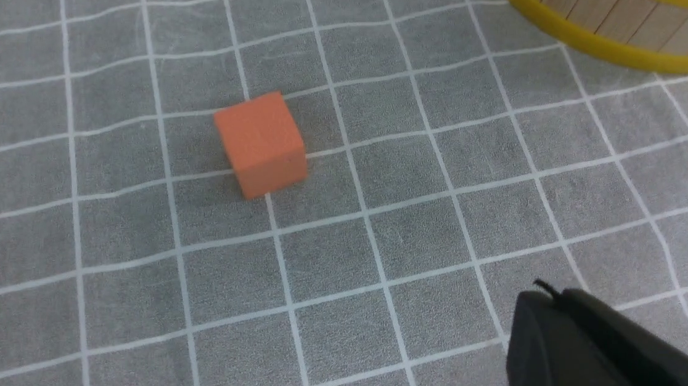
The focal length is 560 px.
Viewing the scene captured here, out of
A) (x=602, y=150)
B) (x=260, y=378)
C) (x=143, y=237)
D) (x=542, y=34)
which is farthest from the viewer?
(x=542, y=34)

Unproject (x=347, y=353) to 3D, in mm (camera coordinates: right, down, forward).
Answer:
(2, 76, 262)

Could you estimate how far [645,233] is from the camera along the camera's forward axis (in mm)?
292

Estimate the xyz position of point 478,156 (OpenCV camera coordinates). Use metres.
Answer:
(0.073, -0.020, 0.306)

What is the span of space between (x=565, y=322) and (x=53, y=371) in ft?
0.774

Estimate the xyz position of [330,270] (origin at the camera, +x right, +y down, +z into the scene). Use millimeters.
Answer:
(-7, 39, 277)

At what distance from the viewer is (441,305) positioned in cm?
27.3

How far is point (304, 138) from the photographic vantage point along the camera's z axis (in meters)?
0.306

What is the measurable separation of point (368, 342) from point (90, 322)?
131 millimetres

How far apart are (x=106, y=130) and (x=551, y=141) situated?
244 mm

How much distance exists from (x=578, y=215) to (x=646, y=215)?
0.036 meters

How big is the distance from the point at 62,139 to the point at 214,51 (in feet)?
0.317

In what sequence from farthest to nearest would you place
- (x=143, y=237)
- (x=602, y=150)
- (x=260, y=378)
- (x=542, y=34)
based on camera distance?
1. (x=542, y=34)
2. (x=602, y=150)
3. (x=143, y=237)
4. (x=260, y=378)

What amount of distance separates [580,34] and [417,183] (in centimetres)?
13.5

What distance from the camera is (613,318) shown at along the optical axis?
104 mm

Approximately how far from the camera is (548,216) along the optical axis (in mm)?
294

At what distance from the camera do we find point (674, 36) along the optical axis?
30.9 centimetres

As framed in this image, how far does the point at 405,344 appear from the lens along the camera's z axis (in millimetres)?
265

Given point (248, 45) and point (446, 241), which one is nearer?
point (446, 241)

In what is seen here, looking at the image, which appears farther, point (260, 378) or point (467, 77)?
point (467, 77)

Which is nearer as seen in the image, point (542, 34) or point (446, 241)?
point (446, 241)

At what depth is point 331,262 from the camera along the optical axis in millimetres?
279

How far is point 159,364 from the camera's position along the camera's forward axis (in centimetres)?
25.5
